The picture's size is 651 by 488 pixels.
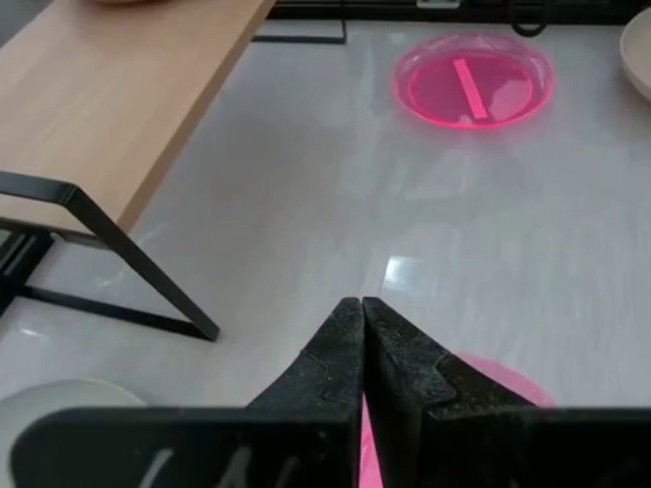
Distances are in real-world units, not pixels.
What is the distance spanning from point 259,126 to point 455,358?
1.389 feet

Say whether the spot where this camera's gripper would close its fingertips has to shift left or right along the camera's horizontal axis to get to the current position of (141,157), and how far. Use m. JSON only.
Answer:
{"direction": "left", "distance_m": 0.107}

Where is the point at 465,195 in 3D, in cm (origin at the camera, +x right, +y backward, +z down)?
(11.8, -37.2, -4.1)

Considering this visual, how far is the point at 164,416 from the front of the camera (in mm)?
36

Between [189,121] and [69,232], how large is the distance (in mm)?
91

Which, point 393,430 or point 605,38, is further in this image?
point 605,38

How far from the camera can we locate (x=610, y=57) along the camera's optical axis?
1.470 ft

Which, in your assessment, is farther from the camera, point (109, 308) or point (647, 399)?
point (109, 308)

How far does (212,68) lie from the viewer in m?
0.274

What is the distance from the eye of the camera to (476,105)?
0.434 meters

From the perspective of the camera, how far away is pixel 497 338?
0.980ft

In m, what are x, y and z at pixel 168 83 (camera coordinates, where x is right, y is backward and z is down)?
(-0.097, -0.270, -0.099)

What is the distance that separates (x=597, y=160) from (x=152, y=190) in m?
0.357

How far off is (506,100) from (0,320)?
0.499 m

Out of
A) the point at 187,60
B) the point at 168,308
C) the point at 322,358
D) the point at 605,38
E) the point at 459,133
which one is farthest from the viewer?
the point at 605,38

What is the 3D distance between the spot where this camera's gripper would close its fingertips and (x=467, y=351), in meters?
0.213

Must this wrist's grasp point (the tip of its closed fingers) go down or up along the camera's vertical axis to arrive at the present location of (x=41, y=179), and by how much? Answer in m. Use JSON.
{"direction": "up", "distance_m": 0.047}

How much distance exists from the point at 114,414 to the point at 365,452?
261 millimetres

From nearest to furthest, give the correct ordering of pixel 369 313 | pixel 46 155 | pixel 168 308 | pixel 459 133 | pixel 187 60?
pixel 369 313 → pixel 46 155 → pixel 187 60 → pixel 168 308 → pixel 459 133

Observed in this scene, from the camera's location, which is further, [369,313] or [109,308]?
[109,308]

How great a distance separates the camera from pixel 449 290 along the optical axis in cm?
32.4

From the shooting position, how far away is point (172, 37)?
11.82 inches

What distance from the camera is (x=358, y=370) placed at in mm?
71

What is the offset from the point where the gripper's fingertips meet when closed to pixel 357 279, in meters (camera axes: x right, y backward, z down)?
(0.015, -0.230, 0.008)

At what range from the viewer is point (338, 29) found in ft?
1.786

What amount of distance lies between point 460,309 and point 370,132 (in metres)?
0.203

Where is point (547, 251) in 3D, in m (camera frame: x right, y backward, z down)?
(0.167, -0.331, 0.006)
